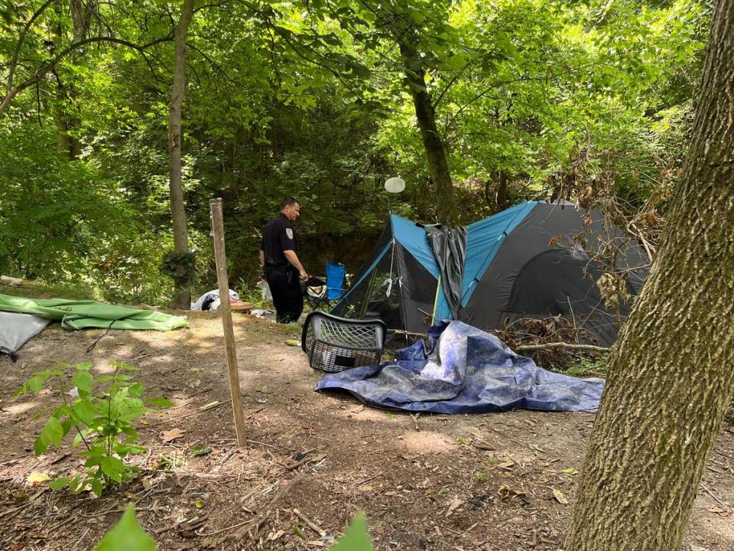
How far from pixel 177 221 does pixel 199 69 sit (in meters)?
2.38

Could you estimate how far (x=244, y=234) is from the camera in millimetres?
11414

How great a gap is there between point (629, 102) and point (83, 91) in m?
8.76

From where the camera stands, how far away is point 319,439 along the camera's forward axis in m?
2.67

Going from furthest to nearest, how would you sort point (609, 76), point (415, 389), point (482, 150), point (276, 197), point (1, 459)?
point (276, 197)
point (482, 150)
point (609, 76)
point (415, 389)
point (1, 459)

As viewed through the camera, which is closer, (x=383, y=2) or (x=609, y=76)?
(x=383, y=2)

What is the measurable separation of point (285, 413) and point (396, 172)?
10016 millimetres

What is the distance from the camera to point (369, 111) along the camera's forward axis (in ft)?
11.1

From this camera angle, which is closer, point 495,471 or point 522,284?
point 495,471

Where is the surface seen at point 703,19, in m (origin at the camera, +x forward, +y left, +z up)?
(7.07, -5.33, 4.05)

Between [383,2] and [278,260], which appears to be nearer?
[383,2]

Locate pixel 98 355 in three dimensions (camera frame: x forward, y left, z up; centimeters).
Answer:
(397, 239, -71)

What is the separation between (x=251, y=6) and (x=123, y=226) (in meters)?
4.23

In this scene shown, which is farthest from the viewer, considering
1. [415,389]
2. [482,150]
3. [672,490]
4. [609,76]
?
[482,150]

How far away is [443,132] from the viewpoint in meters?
8.23

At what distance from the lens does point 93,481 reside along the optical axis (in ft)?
6.19

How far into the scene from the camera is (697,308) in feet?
4.11

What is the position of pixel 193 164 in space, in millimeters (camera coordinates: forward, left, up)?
(10906, 4244, 2696)

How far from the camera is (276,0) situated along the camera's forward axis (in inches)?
146

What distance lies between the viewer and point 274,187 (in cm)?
1136

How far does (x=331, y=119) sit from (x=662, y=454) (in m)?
11.5

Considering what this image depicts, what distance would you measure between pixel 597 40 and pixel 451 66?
5.32 metres

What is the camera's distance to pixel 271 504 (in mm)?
2041
